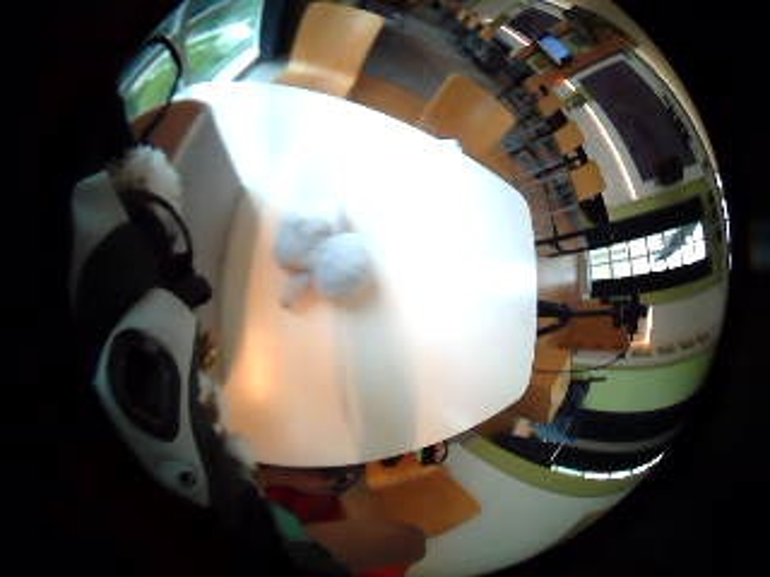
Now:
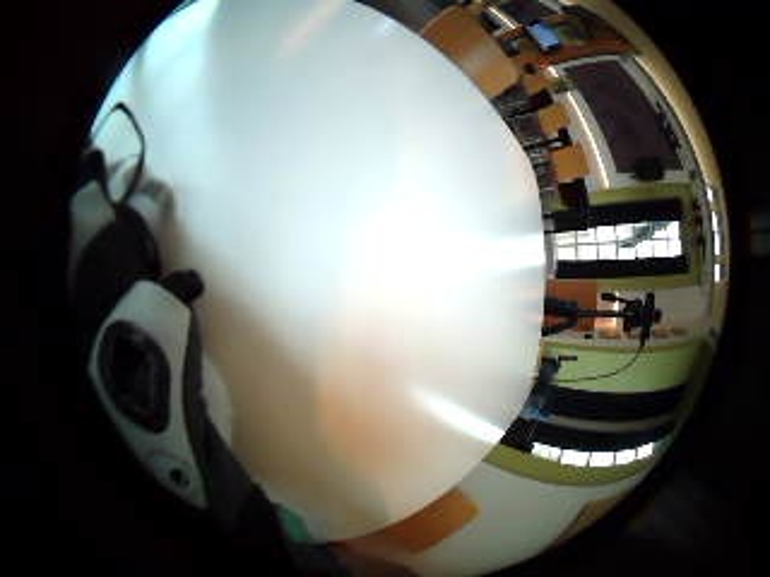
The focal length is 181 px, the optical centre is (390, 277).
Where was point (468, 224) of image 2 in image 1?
[439, 252]
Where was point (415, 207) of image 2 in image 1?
[410, 247]
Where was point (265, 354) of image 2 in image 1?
[359, 290]
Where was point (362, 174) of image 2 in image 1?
[391, 237]
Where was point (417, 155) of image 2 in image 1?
[413, 225]
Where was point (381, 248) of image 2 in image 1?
[397, 262]
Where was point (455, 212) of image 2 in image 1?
[432, 247]
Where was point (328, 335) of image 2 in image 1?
[378, 287]
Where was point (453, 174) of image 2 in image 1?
[432, 229]
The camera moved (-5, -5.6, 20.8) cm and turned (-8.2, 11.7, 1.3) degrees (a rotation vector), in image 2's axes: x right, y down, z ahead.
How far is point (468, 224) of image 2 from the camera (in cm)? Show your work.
Same point in image 1: (439, 252)
Lens distortion: small
Corrected for the turn = (439, 252) rotated by (8.2, -11.7, -1.3) degrees = (401, 225)
Parallax in x = 401 - 468 = -67 px
Pixels from centre = 401 - 390 = 11 px
Depth = (focal length * move right - pixels from centre * move ahead) / parallax = (181 * (-5) - 11 * 20.8) / (-67) = (-905 - 228.8) / (-67) = -1133.8 / (-67) = 16.9 cm
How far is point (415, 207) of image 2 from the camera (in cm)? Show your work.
Same point in image 1: (410, 247)
Lens distortion: small
Corrected for the turn = (410, 247) rotated by (8.2, -11.7, -1.3) degrees = (372, 219)
Parallax in x = 372 - 415 = -43 px
Pixels from centre = 372 - 390 = -18 px
Depth = (focal length * move right - pixels from centre * move ahead) / parallax = (181 * (-5) - (-18) * 20.8) / (-43) = (-905 - (-374.4)) / (-43) = -530.6 / (-43) = 12.3 cm
